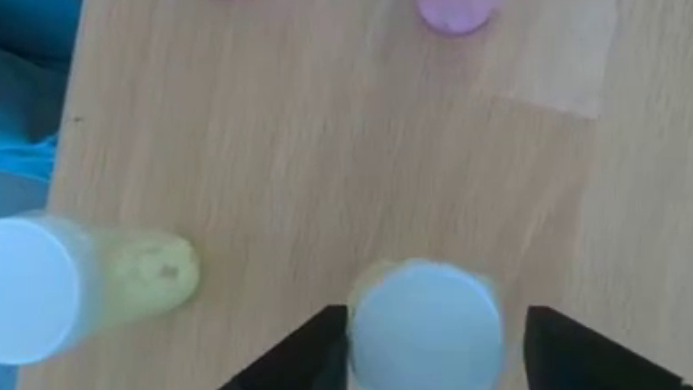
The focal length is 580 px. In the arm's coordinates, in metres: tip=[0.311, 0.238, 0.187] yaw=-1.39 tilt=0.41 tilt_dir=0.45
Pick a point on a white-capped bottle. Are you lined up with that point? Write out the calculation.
White-capped bottle: at (425, 340)
Going straight down, the gripper lands at: (437, 327)
Gap right in the image ≈ -0.001 m
Gap up in the image ≈ 0.000 m
Image right, in the arm's axes = (cos(yaw), sin(yaw)) = (cos(-1.39), sin(-1.39)) = (0.180, -0.984)
Image up, in the arm's axes = (-sin(yaw), cos(yaw)) = (0.984, 0.180)
Move = gap right × image right + gap up × image up = -0.001 × (0.180, -0.984) + 0.000 × (0.984, 0.180) = (0.000, 0.001) m
Goal = tip + move = (0.311, 0.238) + (0.000, 0.001) = (0.311, 0.239) m
Distance to move = √(0.000² + 0.001²) = 0.001 m
Lined up (within 0.02 m)? 0.001 < 0.02, so yes
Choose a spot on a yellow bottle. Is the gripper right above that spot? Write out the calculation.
Yellow bottle: at (38, 287)
Going straight down, the gripper lands at: (437, 327)
Gap right in the image ≈ -0.068 m
Gap up in the image ≈ 0.007 m
Image right, in the arm's axes = (cos(yaw), sin(yaw)) = (cos(-1.39), sin(-1.39)) = (0.180, -0.984)
Image up, in the arm's axes = (-sin(yaw), cos(yaw)) = (0.984, 0.180)
Move = gap right × image right + gap up × image up = -0.068 × (0.180, -0.984) + 0.007 × (0.984, 0.180) = (-0.005, 0.068) m
Goal = tip + move = (0.311, 0.238) + (-0.005, 0.068) = (0.306, 0.306) m
Distance to move = √((-0.005)² + 0.068²) = 0.068 m
Lined up (within 0.02 m)? 0.068 ≥ 0.02, so no
